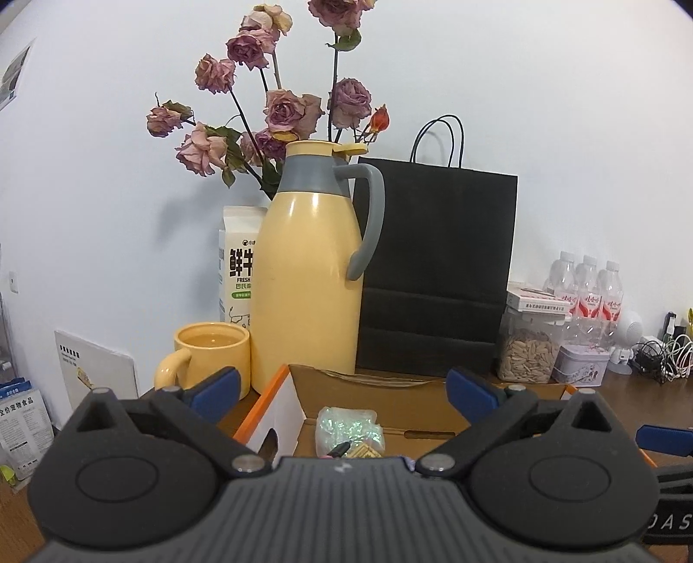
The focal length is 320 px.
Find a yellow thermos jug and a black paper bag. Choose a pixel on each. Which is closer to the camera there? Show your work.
Yellow thermos jug: at (311, 259), depth ≈ 34.6 cm
Black paper bag: at (436, 274), depth ≈ 47.7 cm
Comparison: 34.6 < 47.7
Closer: yellow thermos jug
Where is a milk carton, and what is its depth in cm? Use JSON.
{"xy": [241, 223], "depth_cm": 44.8}
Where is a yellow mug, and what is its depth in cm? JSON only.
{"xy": [191, 366], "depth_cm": 33.0}
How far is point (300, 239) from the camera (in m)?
0.34
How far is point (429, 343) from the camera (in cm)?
48.6
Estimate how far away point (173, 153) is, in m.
0.61
